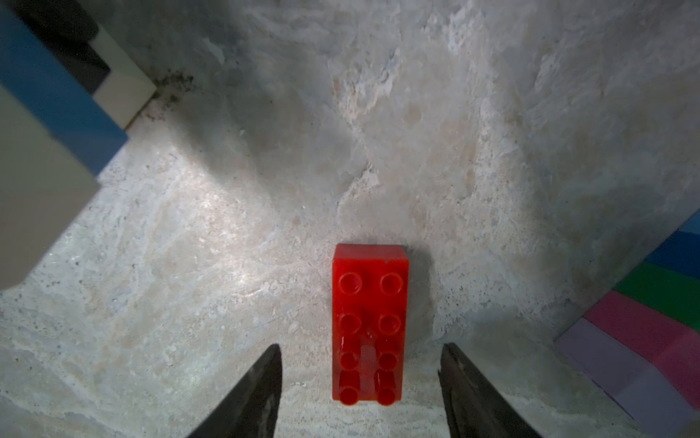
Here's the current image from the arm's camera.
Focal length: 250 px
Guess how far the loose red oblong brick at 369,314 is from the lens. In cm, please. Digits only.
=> 10.4
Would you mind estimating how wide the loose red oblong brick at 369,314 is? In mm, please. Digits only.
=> 31
